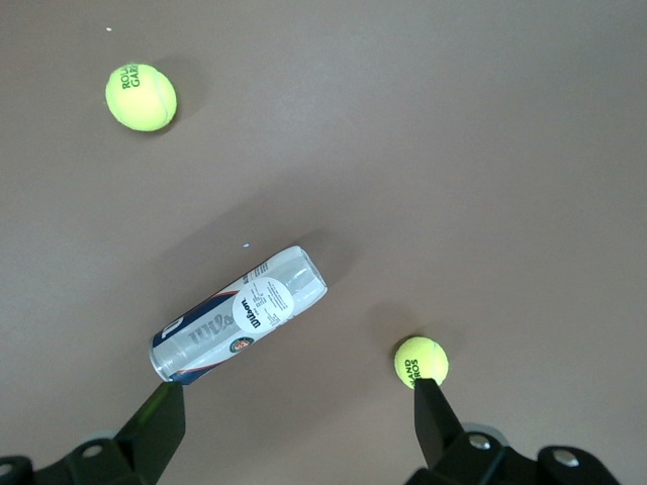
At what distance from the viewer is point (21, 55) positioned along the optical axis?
42.2cm

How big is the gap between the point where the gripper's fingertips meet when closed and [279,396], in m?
0.41

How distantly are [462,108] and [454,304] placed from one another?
0.26 m

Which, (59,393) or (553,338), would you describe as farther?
(553,338)

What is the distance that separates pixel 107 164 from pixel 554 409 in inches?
27.87

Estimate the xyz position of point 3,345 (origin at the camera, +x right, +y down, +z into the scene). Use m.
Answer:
(-0.410, 0.129, 0.494)

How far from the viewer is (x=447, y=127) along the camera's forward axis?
0.48m

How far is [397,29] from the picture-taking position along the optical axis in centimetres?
44.9

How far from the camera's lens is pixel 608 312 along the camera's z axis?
21.98 inches

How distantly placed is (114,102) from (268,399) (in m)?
0.41

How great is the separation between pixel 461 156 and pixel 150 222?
39.3 centimetres

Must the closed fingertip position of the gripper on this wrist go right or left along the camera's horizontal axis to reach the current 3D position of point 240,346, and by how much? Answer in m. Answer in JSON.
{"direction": "left", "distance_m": 0.088}

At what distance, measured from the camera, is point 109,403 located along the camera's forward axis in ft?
1.72

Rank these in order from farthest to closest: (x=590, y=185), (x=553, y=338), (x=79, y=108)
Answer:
(x=553, y=338) > (x=590, y=185) > (x=79, y=108)

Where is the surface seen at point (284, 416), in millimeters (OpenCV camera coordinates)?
(-59, 245, 551)

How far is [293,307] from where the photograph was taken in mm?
446

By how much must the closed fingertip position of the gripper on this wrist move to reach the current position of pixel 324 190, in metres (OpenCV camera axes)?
(0.008, -0.126, 0.320)

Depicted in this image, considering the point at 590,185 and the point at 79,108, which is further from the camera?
the point at 590,185

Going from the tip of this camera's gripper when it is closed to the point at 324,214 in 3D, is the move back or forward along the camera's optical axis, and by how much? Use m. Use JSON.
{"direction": "forward", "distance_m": 0.327}

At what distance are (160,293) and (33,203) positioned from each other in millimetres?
178

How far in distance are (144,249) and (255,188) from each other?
0.16 m

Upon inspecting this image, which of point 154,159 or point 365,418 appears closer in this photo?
point 154,159

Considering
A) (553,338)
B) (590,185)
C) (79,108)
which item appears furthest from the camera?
(553,338)

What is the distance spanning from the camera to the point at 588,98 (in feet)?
1.59

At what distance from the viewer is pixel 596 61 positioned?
0.47m

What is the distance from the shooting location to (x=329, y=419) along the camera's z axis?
1.833ft

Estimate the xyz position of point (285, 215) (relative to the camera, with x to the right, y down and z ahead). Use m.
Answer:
(-0.050, -0.035, 0.487)
